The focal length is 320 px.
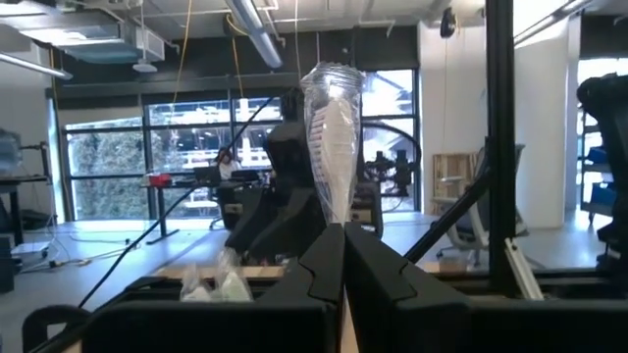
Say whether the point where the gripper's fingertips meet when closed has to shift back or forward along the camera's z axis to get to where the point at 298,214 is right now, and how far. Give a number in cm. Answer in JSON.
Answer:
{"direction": "forward", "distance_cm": 16.3}

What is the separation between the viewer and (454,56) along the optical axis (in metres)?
4.117

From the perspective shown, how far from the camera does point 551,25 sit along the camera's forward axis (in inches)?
129.92

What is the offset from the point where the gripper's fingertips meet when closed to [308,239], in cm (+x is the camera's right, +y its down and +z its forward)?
(-1.7, 3.5, 17.5)

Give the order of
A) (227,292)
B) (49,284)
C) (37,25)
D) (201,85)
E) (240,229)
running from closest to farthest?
(227,292) → (240,229) → (49,284) → (37,25) → (201,85)

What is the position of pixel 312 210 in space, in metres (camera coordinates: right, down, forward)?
(-0.003, 0.028, 0.285)

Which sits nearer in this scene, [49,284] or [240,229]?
[240,229]

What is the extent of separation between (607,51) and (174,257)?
18.930 ft

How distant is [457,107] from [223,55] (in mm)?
3307

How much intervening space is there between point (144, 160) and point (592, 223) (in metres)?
5.822

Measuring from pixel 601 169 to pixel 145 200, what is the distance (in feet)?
19.076

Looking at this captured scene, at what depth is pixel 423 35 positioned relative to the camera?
4.197 meters

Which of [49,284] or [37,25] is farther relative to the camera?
[37,25]

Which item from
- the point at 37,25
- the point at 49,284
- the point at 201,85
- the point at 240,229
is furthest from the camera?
the point at 201,85

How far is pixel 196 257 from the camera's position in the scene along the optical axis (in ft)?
11.051

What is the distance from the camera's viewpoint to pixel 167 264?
130.21 inches

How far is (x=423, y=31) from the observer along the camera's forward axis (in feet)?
13.730

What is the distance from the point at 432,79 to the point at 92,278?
4.469 meters

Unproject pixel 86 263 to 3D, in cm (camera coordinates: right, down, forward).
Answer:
(-250.9, 91.8, 344.0)

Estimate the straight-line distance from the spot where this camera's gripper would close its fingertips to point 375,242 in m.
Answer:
0.023

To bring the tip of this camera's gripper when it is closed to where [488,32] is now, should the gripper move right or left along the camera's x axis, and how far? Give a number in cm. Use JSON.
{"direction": "right", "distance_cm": 29.3}

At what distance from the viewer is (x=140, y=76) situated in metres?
4.586

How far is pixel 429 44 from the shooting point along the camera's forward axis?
419.4 centimetres

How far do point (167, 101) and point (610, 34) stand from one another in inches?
232.50

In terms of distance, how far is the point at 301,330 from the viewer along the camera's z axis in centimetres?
3.5

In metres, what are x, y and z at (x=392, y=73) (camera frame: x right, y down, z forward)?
(1.063, -1.472, 4.383)
